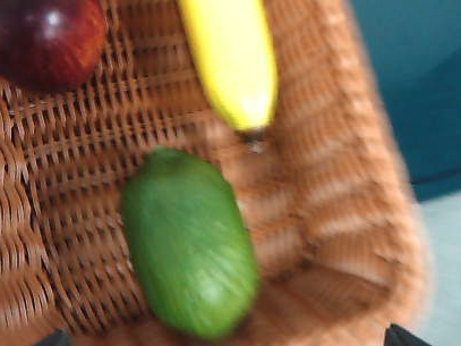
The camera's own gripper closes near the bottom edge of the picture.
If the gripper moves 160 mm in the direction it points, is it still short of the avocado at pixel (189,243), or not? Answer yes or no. no
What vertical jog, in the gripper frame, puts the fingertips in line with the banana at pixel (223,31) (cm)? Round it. 7 cm up
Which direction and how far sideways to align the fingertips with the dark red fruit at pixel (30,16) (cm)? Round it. 8 cm to the left
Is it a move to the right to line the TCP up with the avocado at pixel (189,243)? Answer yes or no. no
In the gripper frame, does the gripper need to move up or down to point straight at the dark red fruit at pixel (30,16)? up
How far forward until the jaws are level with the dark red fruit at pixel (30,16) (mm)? about 115 mm
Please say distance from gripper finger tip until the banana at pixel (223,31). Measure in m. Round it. about 0.16 m
